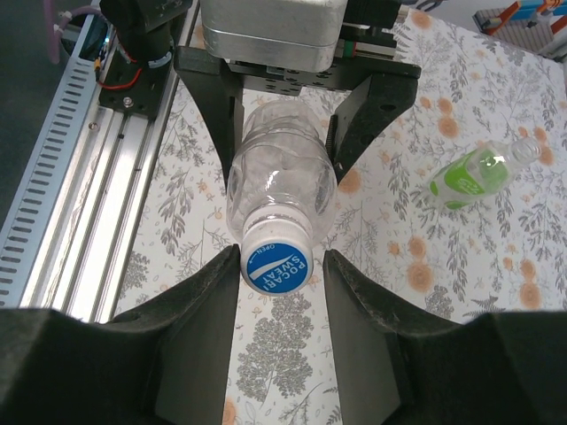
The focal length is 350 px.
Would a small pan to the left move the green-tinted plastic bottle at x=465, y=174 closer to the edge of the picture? yes
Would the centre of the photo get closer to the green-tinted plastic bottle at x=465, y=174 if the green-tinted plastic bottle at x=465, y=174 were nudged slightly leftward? yes
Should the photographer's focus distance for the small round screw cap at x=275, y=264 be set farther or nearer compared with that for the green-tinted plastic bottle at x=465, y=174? nearer
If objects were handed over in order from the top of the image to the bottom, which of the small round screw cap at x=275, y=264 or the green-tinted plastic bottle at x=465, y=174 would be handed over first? the green-tinted plastic bottle
